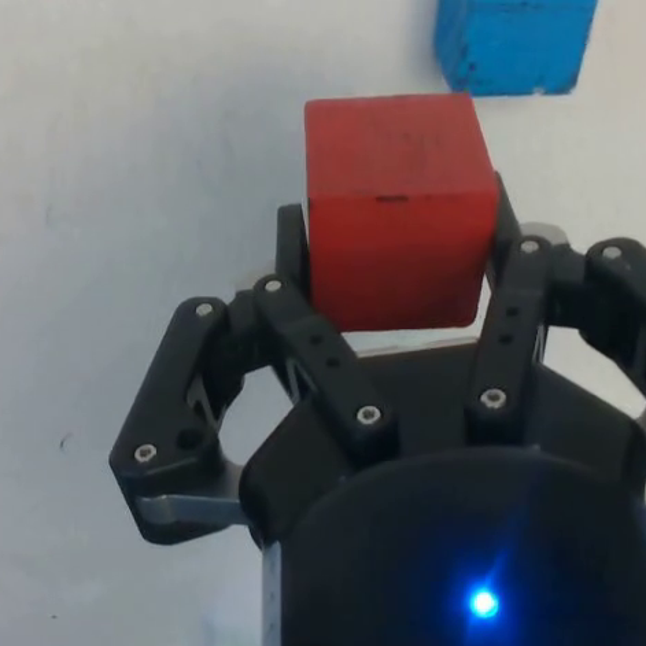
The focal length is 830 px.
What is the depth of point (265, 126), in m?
0.395
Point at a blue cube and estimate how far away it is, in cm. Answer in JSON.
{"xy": [513, 44], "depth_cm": 32.3}
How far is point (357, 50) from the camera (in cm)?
37.2
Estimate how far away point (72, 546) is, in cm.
61.2
